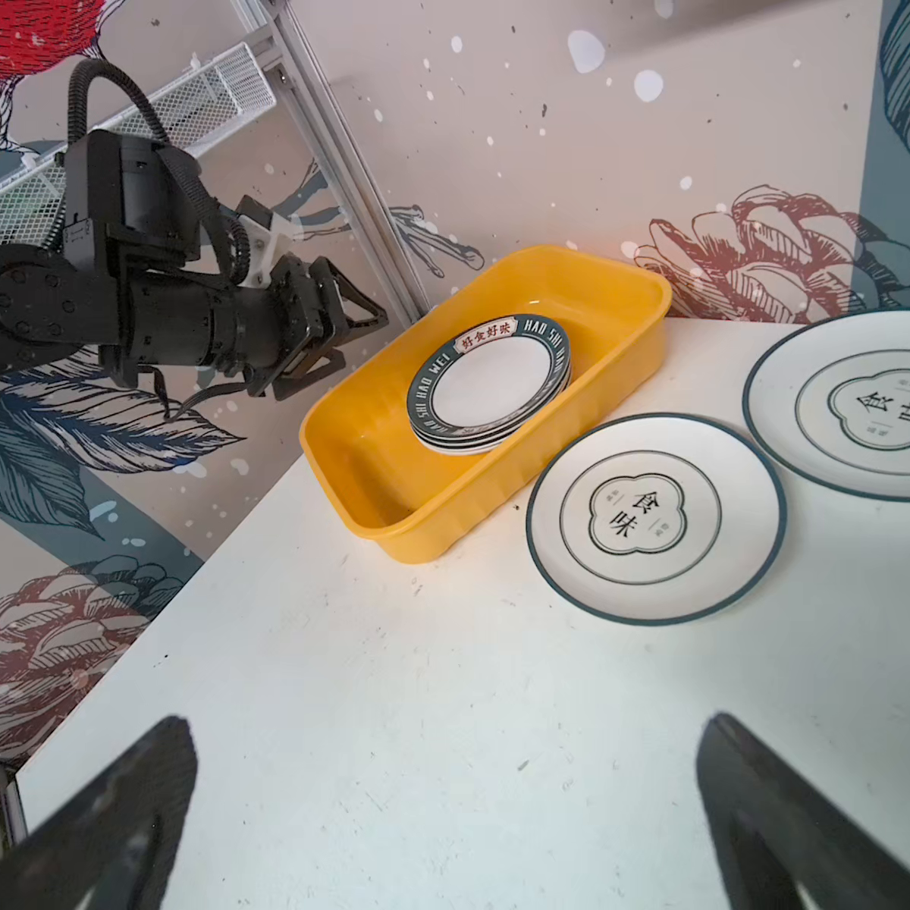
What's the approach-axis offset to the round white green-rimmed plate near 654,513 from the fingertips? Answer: about 264 millimetres
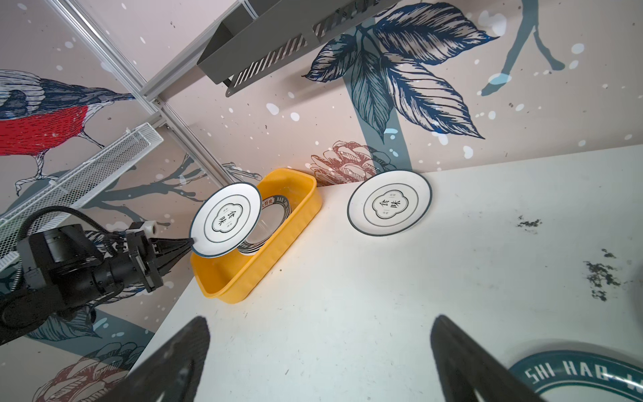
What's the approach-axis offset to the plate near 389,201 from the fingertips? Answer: about 375 millimetres
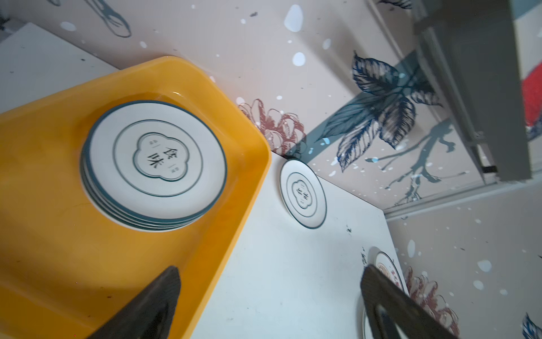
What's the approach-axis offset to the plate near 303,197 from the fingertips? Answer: about 364 millimetres
